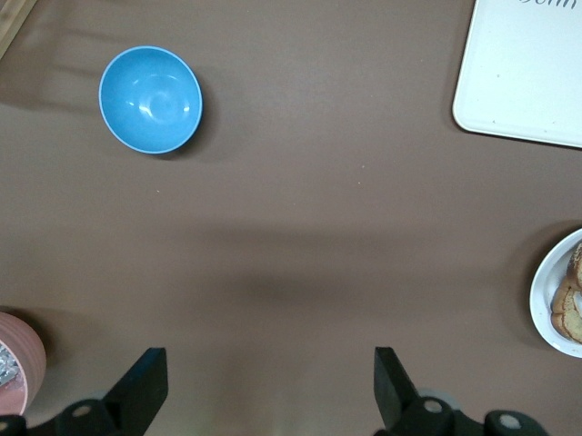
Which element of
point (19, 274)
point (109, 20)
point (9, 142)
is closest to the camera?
point (109, 20)

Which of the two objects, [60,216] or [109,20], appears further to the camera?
[60,216]

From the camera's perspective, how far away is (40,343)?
550mm

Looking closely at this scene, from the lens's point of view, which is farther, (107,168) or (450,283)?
(450,283)

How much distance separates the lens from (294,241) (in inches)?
21.38

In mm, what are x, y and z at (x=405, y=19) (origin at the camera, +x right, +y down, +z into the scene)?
(154, -280, 482)

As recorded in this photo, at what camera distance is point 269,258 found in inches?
21.61

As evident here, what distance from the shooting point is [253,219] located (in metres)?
0.537

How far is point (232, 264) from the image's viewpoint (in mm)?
551

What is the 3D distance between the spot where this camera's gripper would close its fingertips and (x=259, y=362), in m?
0.455

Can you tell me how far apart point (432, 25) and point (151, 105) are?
1.338ft

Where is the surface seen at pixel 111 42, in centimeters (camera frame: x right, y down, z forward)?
(-25.6, -25.3, 48.9)

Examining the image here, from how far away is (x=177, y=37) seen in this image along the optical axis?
19.20 inches

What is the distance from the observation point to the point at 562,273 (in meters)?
0.547

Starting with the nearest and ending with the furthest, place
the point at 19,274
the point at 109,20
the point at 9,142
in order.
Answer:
1. the point at 109,20
2. the point at 9,142
3. the point at 19,274

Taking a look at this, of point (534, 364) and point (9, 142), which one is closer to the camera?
point (9, 142)

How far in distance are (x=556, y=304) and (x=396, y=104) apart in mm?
401

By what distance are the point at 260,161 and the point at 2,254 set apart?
43.4 centimetres

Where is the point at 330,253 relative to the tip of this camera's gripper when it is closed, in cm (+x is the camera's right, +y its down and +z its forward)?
(6.7, -1.3, 38.3)

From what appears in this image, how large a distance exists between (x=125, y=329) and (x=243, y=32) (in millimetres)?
493

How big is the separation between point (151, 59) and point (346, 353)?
0.526 m

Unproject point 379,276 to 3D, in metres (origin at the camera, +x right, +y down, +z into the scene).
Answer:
(0.135, 0.086, 0.554)

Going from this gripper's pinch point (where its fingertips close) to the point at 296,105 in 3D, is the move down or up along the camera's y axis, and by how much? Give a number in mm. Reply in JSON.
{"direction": "up", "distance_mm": 229}

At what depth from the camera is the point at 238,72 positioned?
19.54 inches

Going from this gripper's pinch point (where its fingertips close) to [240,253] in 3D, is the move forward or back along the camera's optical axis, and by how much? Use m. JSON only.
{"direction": "forward", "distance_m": 0.383}

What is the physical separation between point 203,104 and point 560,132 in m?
0.521

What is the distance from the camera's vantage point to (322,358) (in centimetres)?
58.1
